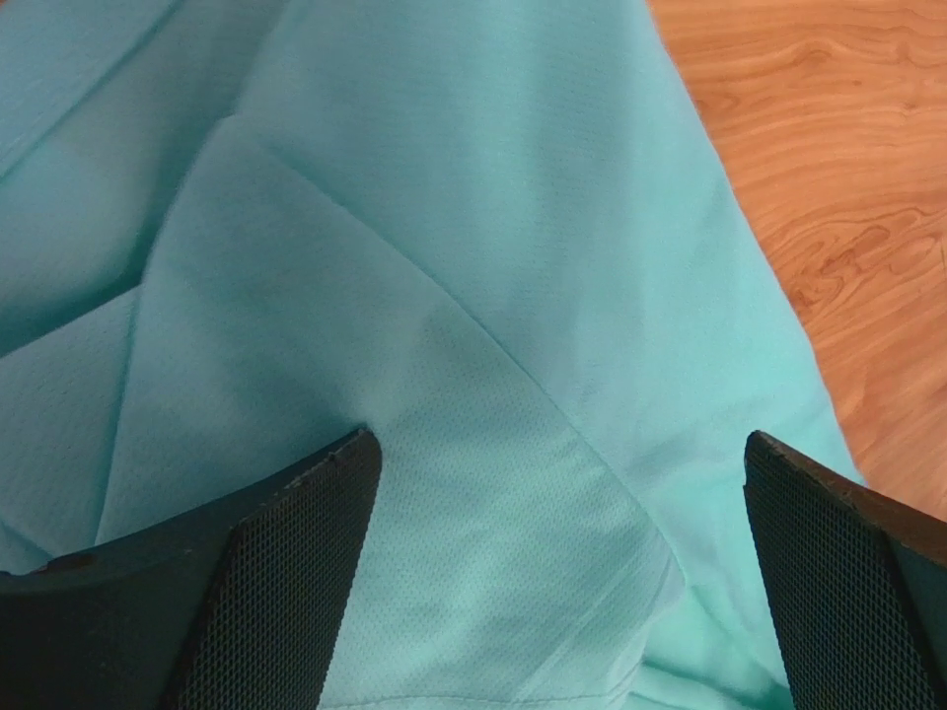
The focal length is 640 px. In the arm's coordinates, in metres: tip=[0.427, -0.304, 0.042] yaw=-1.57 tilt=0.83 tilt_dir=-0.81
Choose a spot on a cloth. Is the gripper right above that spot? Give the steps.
Cloth: pixel (514, 222)
Going straight down, the gripper lands at: (497, 406)
Error right in the image ≈ 0.007 m
Error up in the image ≈ 0.047 m
Image right, in the arm's axes = (cos(yaw), sin(yaw)) = (cos(-1.57), sin(-1.57)) = (0.001, -1.000)
Image up, in the arm's axes = (-sin(yaw), cos(yaw)) = (1.000, 0.001)
Move = error right × image right + error up × image up = 0.007 × (0.001, -1.000) + 0.047 × (1.000, 0.001) = (0.047, -0.007) m
New position = tip + move = (0.427, -0.304) + (0.047, -0.007) = (0.474, -0.311) m
Distance to move = √(0.047² + (-0.007)²) = 0.048 m
Lined up (within 0.02 m)? 0.048 ≥ 0.02, so no
